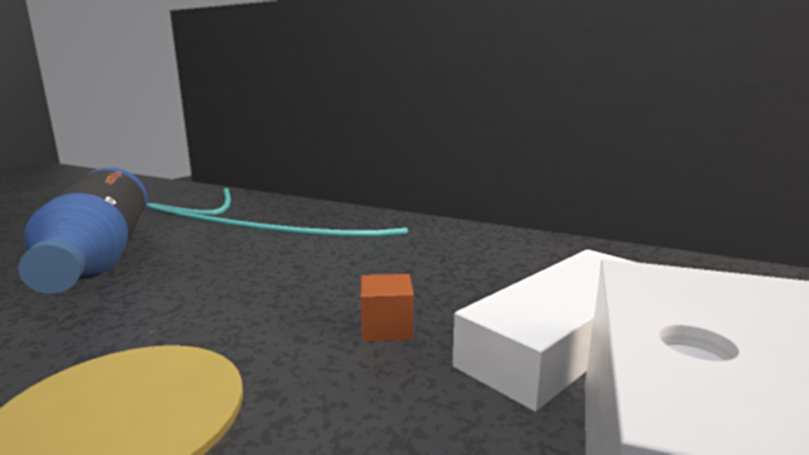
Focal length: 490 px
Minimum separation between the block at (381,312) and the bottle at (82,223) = 169 mm
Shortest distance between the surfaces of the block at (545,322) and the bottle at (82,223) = 225 mm
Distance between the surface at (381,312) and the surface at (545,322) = 85 mm
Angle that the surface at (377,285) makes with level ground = 0 deg
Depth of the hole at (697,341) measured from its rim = 7 mm
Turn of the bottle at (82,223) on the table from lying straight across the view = 70 deg
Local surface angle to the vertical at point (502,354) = 0 deg
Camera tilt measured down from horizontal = 17 deg
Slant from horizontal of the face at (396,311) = 90 deg
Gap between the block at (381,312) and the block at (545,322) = 31 mm
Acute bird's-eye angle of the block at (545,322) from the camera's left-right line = 43 deg
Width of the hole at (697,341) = 20 mm
